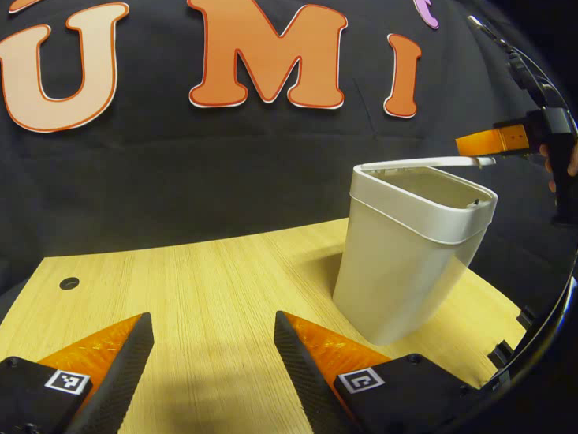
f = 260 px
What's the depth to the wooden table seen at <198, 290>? ~45.1 cm
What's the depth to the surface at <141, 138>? ~39.1 cm
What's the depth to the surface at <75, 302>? ~34.4 cm
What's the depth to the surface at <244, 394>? ~27.3 cm
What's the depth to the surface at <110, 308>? ~35.9 cm
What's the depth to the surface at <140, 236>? ~49.9 cm
